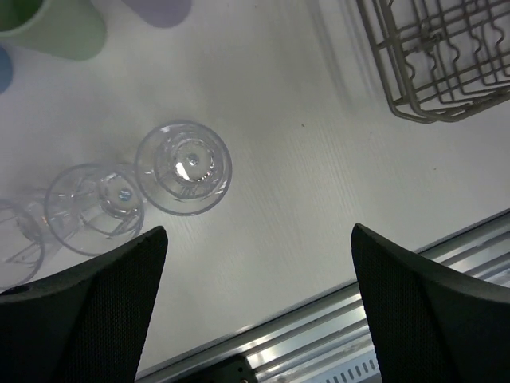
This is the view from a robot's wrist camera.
**Question:** Looking at the dish rack at (x=441, y=51), would the green cup at (x=64, y=28) have to come closer to the camera or go farther from it to end up there?
[a] farther [b] closer
**Answer:** a

**Question:** The dish rack at (x=441, y=51) left of the jaws?
[a] No [b] Yes
**Answer:** a

**Question:** Is the blue cup at (x=5, y=65) beyond a 0.8 m straight-line reach from the fingertips of the gripper?
[a] No [b] Yes
**Answer:** a

**Question:** Horizontally in the image, is the dish rack at (x=441, y=51) on the left or the right of the green cup at (x=64, y=28)?
[a] left [b] right
**Answer:** b

